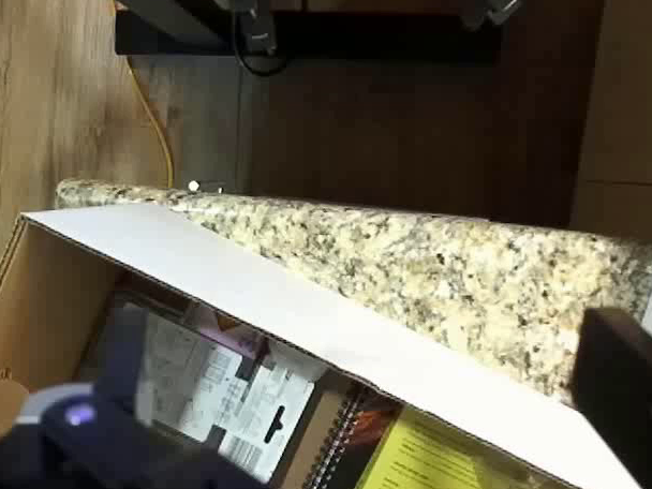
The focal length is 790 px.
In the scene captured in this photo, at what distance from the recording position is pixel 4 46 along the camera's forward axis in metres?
1.428

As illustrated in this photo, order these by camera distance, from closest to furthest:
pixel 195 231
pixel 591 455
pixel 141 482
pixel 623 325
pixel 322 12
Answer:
pixel 141 482 → pixel 623 325 → pixel 591 455 → pixel 195 231 → pixel 322 12

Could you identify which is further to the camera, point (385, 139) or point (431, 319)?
point (385, 139)

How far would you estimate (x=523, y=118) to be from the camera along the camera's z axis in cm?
136.6

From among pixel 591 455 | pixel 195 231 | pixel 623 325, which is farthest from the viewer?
pixel 195 231

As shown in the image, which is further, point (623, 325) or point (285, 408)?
point (285, 408)

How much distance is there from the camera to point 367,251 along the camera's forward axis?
60.5 cm

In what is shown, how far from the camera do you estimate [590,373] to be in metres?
0.165

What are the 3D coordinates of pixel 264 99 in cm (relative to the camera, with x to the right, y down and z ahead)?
(-11.1, -25.7, 139.6)

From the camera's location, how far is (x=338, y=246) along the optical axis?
0.606 metres

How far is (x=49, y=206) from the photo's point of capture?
143.9cm

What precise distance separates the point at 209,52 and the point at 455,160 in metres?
0.458

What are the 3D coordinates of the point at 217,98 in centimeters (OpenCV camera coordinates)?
(-19.6, -26.2, 140.1)

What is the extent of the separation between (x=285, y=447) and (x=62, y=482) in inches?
20.20

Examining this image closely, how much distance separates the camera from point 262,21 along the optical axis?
549 millimetres

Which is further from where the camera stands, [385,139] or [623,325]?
[385,139]

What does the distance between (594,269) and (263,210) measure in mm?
246

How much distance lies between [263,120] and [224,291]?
1021 mm

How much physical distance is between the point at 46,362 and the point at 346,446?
0.809ft

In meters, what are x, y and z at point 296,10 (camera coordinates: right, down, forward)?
(-0.053, -0.404, 1.372)

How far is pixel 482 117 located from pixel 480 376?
901 mm

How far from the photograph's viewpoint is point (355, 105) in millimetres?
1386

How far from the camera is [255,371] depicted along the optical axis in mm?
598
